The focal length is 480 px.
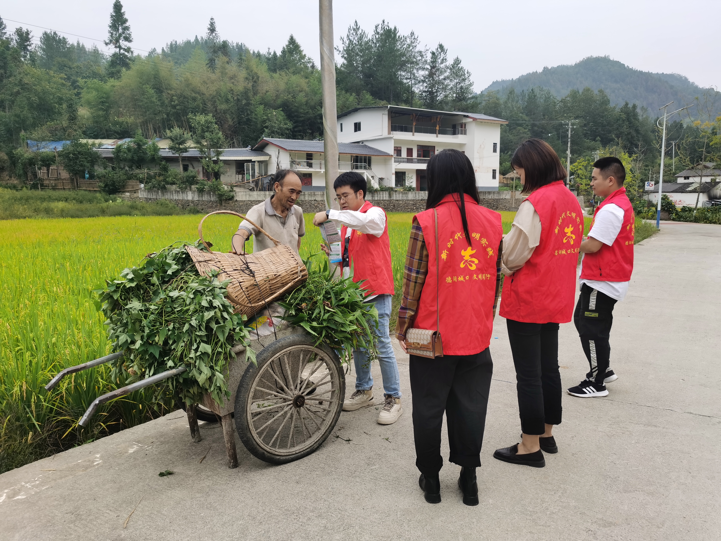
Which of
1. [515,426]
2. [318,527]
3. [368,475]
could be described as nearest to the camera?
[318,527]

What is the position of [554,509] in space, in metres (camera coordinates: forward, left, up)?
(2.30, -0.93, -1.15)

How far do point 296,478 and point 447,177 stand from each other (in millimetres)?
1750

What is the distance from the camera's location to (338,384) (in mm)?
2875

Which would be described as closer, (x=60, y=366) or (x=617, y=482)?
(x=617, y=482)

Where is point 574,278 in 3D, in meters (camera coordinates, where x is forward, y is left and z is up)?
(2.71, -1.21, -0.04)

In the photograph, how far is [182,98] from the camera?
49188mm

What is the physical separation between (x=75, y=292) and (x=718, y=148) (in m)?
38.5

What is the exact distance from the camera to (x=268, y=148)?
38.2 meters

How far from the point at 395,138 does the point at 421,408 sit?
135ft

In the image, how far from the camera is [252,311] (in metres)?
2.64

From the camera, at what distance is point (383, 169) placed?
1633 inches

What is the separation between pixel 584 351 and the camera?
12.4ft

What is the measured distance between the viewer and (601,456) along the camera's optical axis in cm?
279

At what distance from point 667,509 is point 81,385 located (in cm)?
345

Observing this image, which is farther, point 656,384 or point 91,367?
point 656,384

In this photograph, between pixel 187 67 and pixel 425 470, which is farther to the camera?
pixel 187 67

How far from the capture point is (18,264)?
22.8ft

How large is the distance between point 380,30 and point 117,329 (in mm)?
70580

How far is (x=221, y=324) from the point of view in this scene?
2.41m

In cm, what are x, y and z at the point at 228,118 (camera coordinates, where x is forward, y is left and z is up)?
(4812, 1325, 1524)

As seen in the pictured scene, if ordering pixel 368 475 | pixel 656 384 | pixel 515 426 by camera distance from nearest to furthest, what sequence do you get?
pixel 368 475
pixel 515 426
pixel 656 384

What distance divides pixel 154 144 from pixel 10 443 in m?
34.5
